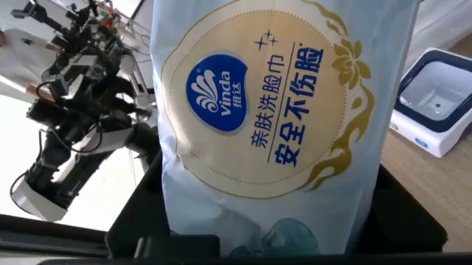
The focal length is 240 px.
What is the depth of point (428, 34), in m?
0.33
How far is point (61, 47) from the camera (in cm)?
112.6
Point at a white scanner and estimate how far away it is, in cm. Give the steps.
Location: (435, 103)
Endpoints: (423, 148), (449, 51)
Size in pixels = √((449 − 423)² + (148 − 51)²) = 100 px
True size ≈ 13.1 cm
Depth = focal length × true size / size in pixels = 240 × 13.1 / 100 = 31.4 cm
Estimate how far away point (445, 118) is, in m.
0.30
